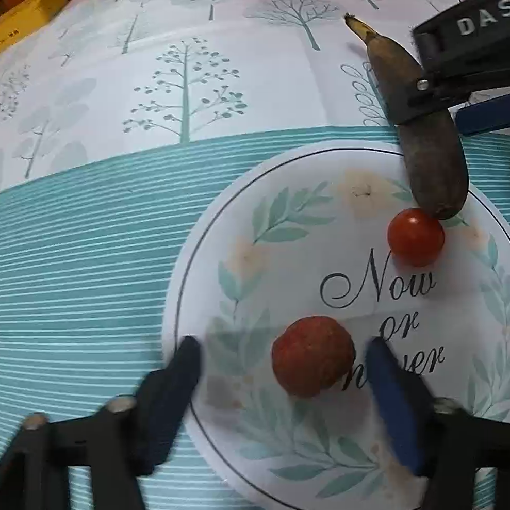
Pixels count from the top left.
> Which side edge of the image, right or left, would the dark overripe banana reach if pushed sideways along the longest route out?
left
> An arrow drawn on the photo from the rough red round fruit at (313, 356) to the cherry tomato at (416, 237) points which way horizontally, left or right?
right
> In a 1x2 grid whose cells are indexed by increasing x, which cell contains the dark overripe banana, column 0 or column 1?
column 1
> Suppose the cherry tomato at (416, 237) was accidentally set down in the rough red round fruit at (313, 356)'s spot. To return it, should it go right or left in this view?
right
